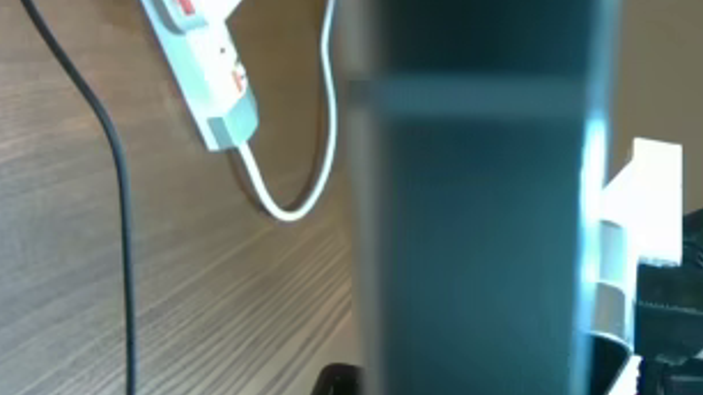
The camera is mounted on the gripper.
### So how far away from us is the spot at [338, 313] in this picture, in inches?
roughly 31.0 inches

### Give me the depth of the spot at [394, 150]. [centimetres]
roughly 5.2 centimetres

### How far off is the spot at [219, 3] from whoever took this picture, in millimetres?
roughly 537 millimetres

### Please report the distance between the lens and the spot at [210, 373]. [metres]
roughly 0.584 metres

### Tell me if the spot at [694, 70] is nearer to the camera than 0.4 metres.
nope

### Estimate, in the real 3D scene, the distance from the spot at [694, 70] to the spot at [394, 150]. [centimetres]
roughly 89.3 centimetres

